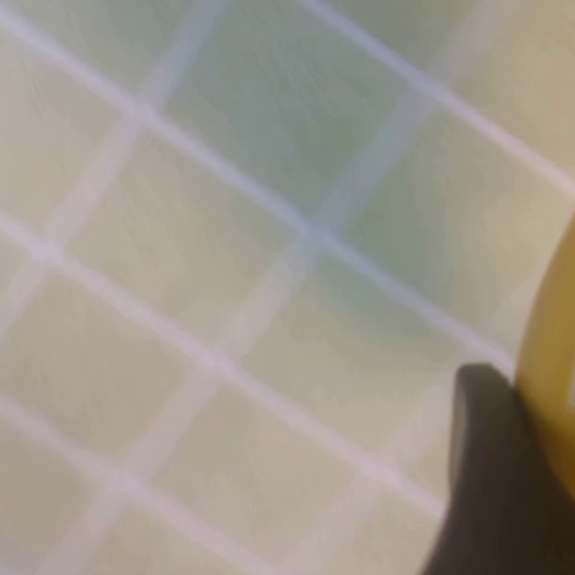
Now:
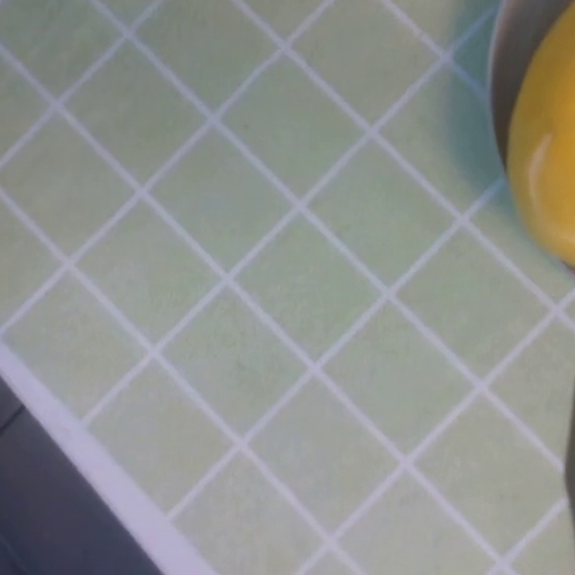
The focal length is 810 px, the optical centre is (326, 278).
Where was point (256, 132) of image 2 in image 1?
out of view
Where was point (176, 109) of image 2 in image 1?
out of view
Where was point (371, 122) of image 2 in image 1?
out of view
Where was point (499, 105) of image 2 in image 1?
out of view
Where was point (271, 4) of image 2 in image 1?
out of view
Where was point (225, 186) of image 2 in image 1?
out of view
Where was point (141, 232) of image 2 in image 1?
out of view
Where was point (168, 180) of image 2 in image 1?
out of view
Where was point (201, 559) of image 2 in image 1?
out of view
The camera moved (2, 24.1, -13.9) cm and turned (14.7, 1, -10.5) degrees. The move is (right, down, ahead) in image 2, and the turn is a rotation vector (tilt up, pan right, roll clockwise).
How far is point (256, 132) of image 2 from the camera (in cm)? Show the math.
In image 1: out of view, so can't triangulate
Depth ~ 31.9 cm
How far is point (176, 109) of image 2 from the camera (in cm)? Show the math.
In image 1: out of view, so can't triangulate
Depth ~ 32.2 cm
